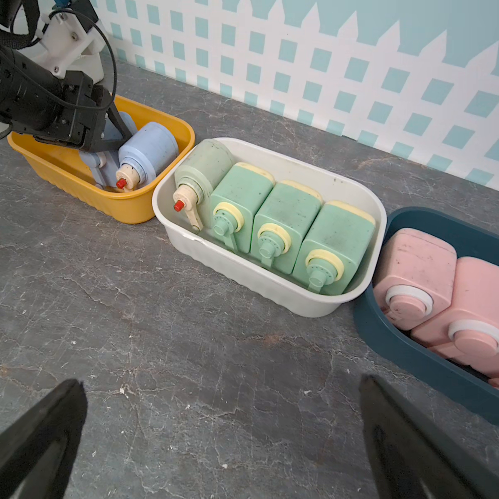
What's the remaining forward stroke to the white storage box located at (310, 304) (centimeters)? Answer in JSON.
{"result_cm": 15.5}

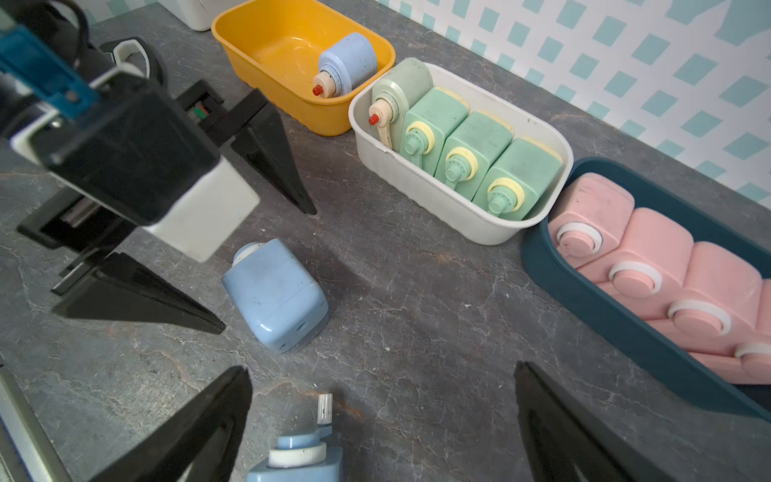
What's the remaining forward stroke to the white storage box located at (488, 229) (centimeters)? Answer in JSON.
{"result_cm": 19.0}

